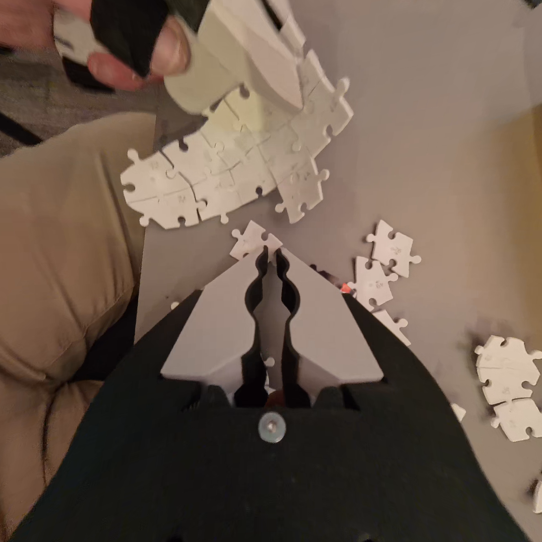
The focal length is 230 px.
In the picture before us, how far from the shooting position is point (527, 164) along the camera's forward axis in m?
0.165

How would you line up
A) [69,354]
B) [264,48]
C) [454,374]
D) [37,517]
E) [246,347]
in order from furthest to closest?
1. [69,354]
2. [454,374]
3. [264,48]
4. [246,347]
5. [37,517]

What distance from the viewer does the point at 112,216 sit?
0.235 metres

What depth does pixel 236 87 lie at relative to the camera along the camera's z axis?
4.85 inches

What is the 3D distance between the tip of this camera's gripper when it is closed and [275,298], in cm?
3.5

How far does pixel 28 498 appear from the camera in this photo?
18.2 cm

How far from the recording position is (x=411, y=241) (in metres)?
0.159

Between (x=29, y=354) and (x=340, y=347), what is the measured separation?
11.74 inches

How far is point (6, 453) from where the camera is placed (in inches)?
7.41

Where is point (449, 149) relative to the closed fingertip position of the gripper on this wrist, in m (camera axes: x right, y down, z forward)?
(0.130, -0.074, 0.013)

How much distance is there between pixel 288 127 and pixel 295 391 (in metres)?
0.164

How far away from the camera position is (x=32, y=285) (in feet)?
0.691

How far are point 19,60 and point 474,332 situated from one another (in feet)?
5.225

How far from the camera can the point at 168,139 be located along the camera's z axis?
165 millimetres

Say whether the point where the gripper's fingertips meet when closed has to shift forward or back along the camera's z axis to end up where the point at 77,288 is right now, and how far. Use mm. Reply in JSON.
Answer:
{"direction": "forward", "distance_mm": 78}

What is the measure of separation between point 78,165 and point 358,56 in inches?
10.63

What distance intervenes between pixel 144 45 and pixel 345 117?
0.298 feet

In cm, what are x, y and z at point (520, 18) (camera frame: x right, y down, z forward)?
(20.1, -20.3, 18.3)

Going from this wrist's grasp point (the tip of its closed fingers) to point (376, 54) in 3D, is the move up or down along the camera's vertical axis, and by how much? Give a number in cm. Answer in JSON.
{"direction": "up", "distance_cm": 14.7}

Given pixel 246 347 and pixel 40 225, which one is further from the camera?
pixel 40 225

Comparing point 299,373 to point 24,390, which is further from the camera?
point 24,390

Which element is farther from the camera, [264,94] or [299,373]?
[264,94]

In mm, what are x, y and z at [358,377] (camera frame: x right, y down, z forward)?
(25, 30, 64)

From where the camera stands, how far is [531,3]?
183 millimetres

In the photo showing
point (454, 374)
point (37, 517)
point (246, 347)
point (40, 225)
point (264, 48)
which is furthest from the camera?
point (40, 225)

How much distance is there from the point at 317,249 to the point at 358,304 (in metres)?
0.077

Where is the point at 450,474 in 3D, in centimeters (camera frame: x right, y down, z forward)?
(3.7, 4.2, 4.6)
